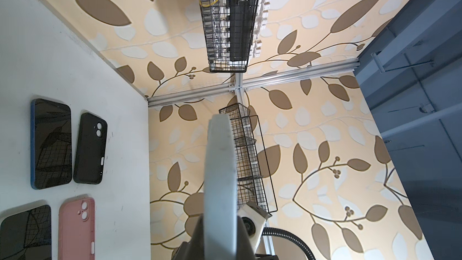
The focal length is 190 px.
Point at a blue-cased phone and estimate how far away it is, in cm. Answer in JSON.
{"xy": [51, 143], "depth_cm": 33.8}
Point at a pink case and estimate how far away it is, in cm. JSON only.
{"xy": [77, 242], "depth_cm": 35.9}
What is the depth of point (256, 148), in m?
0.759
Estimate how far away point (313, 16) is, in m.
0.566
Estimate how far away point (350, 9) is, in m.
0.561
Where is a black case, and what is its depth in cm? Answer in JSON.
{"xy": [90, 148], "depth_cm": 42.9}
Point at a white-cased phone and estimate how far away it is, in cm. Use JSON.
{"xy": [24, 245], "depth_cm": 27.3}
